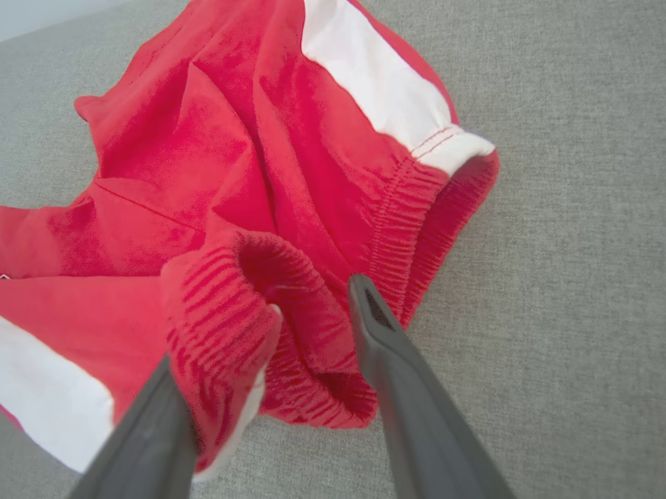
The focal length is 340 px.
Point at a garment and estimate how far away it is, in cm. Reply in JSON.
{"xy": [294, 174], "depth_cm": 14.0}
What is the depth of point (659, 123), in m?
0.125
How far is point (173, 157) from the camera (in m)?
0.180
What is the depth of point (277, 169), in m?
0.143
